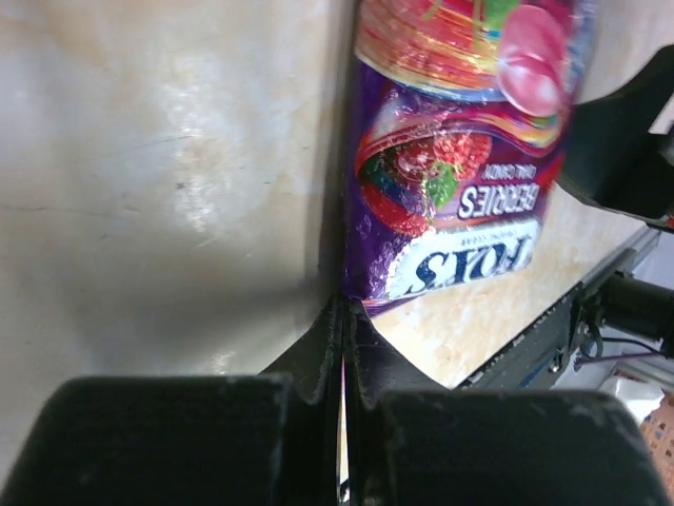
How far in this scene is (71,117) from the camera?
8.2 centimetres

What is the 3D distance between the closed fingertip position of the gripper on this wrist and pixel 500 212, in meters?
0.068

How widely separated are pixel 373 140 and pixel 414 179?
18mm

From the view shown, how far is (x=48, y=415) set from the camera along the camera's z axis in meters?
0.033

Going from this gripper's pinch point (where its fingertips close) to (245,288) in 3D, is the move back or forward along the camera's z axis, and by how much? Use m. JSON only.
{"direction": "back", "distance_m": 0.023}

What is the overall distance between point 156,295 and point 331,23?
0.090 metres

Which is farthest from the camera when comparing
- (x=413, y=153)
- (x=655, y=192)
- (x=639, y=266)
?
(x=639, y=266)

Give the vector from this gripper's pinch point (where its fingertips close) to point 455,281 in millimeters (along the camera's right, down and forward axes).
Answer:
(42, -8, 7)

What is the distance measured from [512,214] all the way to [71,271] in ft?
0.479

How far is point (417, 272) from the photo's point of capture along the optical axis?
14.2 centimetres

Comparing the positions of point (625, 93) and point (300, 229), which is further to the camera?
point (625, 93)

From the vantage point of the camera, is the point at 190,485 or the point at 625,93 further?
the point at 625,93

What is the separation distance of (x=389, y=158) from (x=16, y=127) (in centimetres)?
8.9

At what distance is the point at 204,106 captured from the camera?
0.100 m

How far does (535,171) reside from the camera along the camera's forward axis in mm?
158

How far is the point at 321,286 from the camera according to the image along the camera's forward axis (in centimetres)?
15.0

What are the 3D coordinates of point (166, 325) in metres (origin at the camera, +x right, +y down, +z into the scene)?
(-0.048, 0.020, 0.112)

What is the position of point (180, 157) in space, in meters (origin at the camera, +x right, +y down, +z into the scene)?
(-0.040, -0.023, 0.100)

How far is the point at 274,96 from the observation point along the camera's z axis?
11.2 centimetres

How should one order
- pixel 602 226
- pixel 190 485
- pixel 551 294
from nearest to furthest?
pixel 190 485
pixel 551 294
pixel 602 226

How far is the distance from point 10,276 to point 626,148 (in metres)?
0.280

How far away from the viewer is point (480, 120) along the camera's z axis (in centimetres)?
13.1

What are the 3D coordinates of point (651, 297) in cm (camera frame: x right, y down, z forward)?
(32.8, 4.7, 43.1)

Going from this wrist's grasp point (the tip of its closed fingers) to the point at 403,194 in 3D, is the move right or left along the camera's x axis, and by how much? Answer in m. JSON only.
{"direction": "right", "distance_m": 0.018}

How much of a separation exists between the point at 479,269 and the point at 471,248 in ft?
0.047

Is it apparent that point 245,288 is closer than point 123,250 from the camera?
No

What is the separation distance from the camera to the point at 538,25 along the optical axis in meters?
0.132
